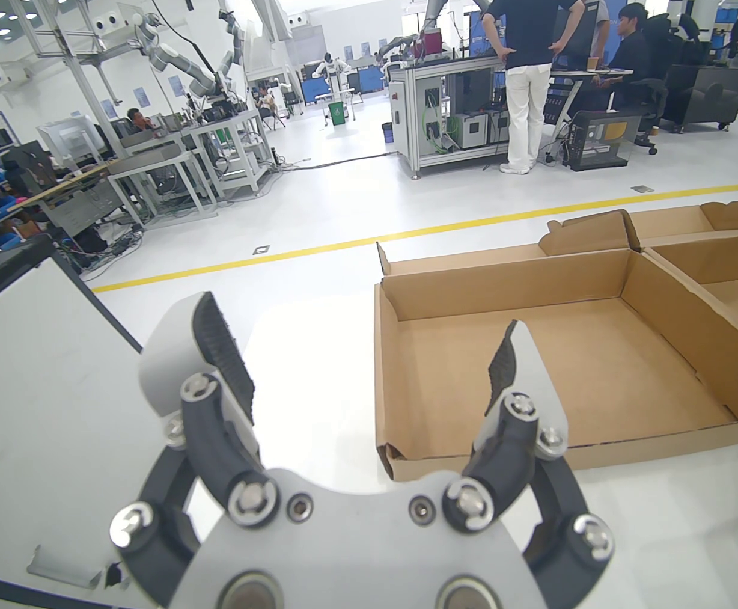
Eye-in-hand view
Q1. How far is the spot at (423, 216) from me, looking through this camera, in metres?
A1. 2.278 m.

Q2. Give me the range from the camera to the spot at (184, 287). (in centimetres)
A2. 206.5 cm.

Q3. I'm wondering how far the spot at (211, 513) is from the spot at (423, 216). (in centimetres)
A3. 229.4 cm.

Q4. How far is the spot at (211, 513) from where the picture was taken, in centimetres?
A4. 23.7 cm.

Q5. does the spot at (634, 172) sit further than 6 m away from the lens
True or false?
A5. False.

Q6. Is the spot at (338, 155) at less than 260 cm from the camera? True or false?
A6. False.

